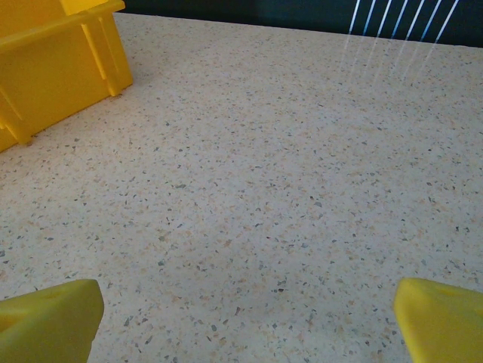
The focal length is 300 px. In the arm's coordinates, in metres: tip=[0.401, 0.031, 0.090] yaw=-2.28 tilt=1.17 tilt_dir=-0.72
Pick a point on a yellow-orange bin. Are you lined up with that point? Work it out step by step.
Yellow-orange bin: pixel (53, 60)
Going straight down, the gripper lands at: (242, 351)
Error right in the picture ≈ -0.150 m
Error up in the picture ≈ 0.189 m
Picture right, in the arm's axes = (cos(yaw), sin(yaw)) = (cos(-2.28), sin(-2.28)) = (-0.651, -0.759)
Picture up, in the arm's axes = (-sin(yaw), cos(yaw)) = (0.759, -0.651)
Move = error right × picture right + error up × picture up = -0.150 × (-0.651, -0.759) + 0.189 × (0.759, -0.651) = (0.241, -0.009) m
Goal = tip + move = (0.401, 0.031) + (0.241, -0.009) = (0.642, 0.022) m
Length of the move = √(0.241² + (-0.009)²) = 0.241 m
Lined up (within 0.02 m)? 0.241 ≥ 0.02, so no
